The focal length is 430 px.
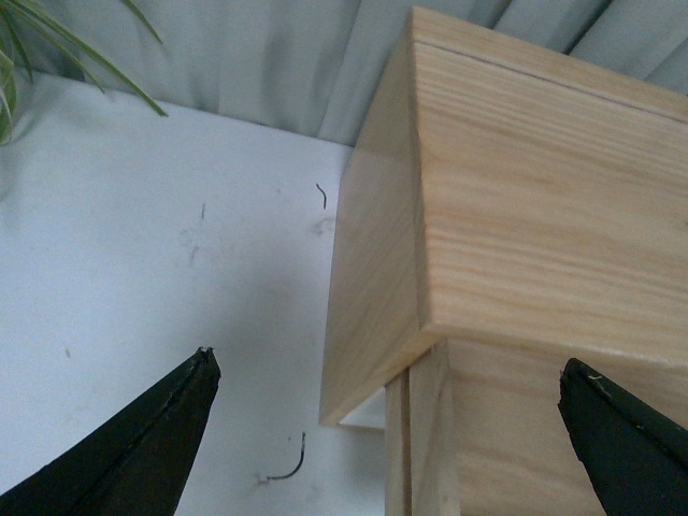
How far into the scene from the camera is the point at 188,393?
8.5cm

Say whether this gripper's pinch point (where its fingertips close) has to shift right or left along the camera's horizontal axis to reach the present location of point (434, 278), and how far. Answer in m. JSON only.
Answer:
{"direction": "right", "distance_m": 0.029}

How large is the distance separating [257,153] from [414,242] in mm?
331

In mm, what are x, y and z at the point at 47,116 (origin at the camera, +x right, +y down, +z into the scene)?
(-299, -149, 430)

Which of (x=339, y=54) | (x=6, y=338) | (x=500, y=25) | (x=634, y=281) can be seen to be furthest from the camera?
(x=339, y=54)

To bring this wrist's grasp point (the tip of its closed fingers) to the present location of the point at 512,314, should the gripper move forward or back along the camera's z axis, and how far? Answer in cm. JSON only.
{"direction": "forward", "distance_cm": 7.8}

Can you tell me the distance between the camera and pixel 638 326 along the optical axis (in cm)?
19.5

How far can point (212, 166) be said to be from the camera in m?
0.457

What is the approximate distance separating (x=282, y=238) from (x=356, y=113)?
0.162 metres

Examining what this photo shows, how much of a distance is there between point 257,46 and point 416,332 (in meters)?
0.357

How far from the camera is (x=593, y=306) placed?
0.636 feet

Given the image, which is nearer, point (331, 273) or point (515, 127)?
point (515, 127)

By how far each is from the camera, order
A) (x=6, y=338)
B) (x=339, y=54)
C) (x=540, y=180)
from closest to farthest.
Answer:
(x=540, y=180), (x=6, y=338), (x=339, y=54)

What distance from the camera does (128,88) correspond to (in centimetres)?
46.9

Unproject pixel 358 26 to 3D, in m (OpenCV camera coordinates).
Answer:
(0.013, -0.211, 0.378)

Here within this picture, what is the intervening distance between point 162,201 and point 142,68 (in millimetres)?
152

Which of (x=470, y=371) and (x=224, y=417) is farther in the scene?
(x=224, y=417)

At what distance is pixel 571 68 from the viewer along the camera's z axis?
33.9cm

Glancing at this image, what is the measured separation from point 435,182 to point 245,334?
0.227m

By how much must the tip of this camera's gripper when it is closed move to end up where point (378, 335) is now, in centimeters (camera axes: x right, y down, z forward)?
(1.0, 1.7, 12.9)

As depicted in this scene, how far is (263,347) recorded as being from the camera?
14.42 inches

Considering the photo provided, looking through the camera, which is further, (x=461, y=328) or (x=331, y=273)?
(x=331, y=273)

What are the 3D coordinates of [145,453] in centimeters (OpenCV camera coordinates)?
(-3.3, 3.2, 7.2)

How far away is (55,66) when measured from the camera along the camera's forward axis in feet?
1.488

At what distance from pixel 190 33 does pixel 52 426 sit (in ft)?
1.181

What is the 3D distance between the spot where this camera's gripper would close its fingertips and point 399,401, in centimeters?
12.8

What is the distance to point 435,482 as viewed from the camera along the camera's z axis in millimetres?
171
